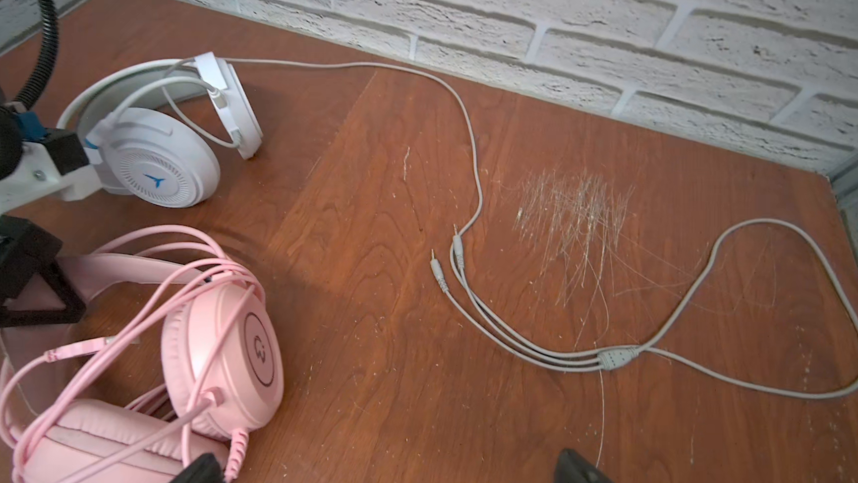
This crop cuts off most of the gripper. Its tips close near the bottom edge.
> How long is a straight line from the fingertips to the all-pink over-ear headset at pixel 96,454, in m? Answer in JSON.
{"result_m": 0.187}
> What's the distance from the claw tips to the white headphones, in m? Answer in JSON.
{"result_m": 0.329}
